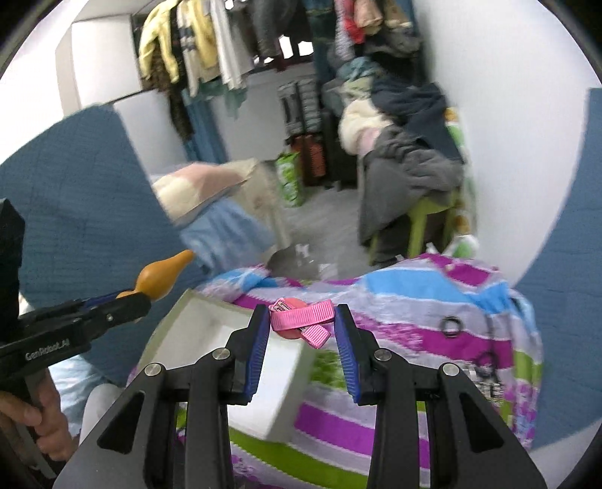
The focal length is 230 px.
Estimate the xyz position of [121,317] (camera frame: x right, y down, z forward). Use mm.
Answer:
(-130, 49, 127)

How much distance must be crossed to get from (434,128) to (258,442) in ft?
3.675

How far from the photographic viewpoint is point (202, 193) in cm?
55.0

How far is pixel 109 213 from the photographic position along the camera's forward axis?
1.014ft

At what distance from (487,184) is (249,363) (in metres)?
0.888

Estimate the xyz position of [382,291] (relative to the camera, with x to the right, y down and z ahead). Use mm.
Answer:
(164, 80, 431)

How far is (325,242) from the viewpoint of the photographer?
128.9cm

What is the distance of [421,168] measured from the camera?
60.8 cm

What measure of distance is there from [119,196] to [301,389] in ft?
1.477

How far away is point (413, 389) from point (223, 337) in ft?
1.400

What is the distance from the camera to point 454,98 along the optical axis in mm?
707

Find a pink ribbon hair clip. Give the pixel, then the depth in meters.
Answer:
(301, 319), 0.118 meters

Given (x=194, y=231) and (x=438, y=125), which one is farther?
(x=438, y=125)

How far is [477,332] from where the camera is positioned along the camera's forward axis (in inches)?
12.62

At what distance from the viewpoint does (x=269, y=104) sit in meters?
1.939

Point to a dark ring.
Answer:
[451, 326]

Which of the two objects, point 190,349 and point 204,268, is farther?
point 204,268

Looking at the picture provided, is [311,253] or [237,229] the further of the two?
[311,253]

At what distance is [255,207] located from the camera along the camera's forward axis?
84.6 centimetres
